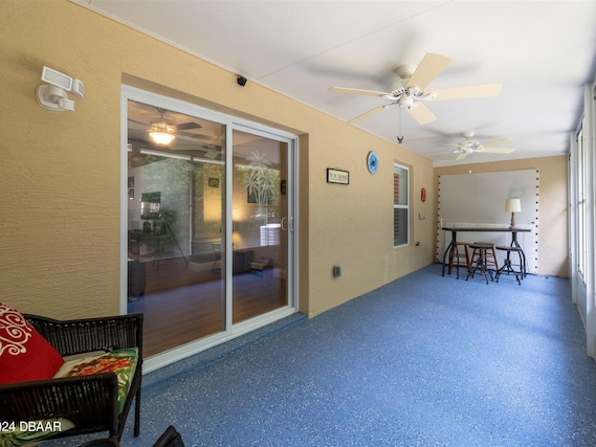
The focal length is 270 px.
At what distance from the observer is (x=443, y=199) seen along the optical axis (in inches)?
245

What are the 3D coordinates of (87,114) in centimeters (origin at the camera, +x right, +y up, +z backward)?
(-126, 66, -172)

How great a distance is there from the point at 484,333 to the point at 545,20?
8.72 feet

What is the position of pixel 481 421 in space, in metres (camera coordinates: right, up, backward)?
(1.10, -1.18, -1.57)

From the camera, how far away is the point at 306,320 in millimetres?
3131

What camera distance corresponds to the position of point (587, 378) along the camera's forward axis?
6.33 ft

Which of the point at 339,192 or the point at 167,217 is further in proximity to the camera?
the point at 339,192

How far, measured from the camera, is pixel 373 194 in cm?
418

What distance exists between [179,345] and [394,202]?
13.5 ft

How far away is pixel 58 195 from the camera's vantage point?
163cm

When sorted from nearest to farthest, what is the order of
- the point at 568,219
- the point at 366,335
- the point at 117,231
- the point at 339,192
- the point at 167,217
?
the point at 117,231 → the point at 167,217 → the point at 366,335 → the point at 339,192 → the point at 568,219

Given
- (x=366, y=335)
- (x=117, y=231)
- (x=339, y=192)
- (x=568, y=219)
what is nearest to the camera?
(x=117, y=231)

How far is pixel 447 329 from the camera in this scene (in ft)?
9.24

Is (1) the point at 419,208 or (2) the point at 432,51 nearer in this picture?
(2) the point at 432,51

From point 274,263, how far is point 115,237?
169cm

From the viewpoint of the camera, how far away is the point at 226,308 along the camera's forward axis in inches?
102

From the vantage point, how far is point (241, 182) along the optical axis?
2.76 meters

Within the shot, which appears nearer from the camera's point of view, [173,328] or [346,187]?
[173,328]

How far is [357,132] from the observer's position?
3855mm

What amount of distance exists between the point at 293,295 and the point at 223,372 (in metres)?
1.26

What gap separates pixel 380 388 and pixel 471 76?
8.76 feet

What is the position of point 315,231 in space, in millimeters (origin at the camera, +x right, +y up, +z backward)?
(223, -101, -3231)

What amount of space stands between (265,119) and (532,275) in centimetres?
584
